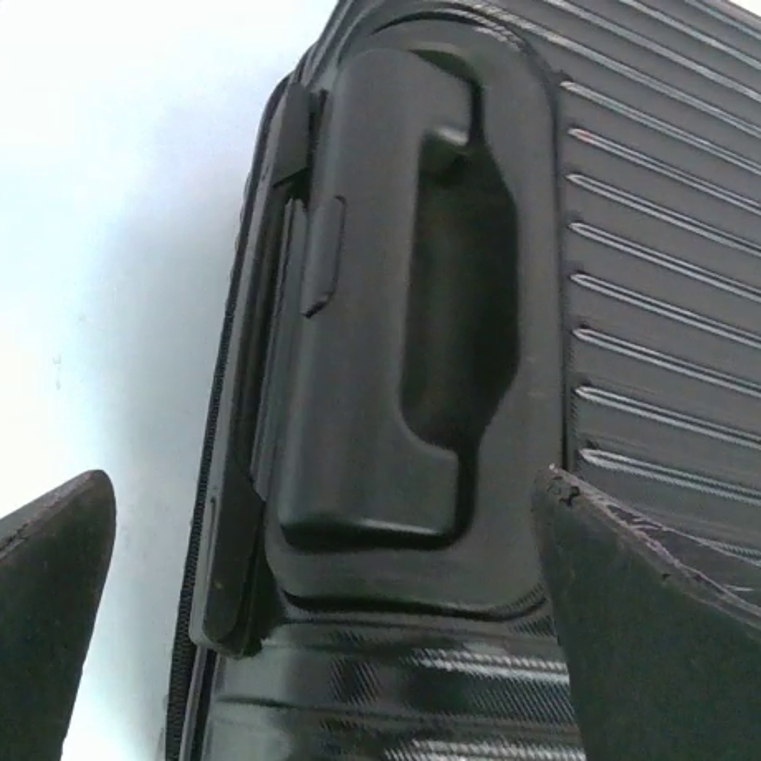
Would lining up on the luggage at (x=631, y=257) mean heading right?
yes
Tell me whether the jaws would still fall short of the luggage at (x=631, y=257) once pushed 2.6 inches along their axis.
yes
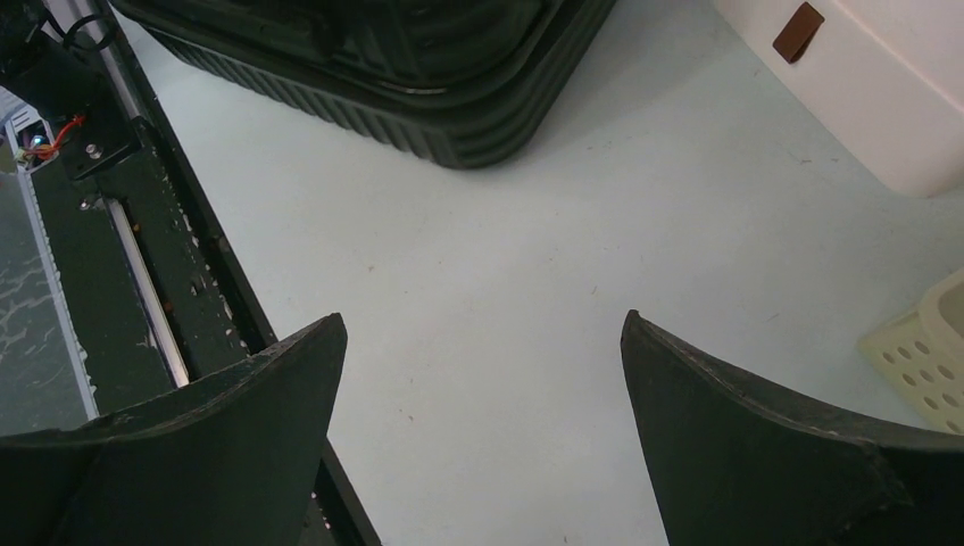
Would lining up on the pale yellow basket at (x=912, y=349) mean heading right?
yes
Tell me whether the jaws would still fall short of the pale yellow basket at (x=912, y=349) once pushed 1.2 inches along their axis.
yes
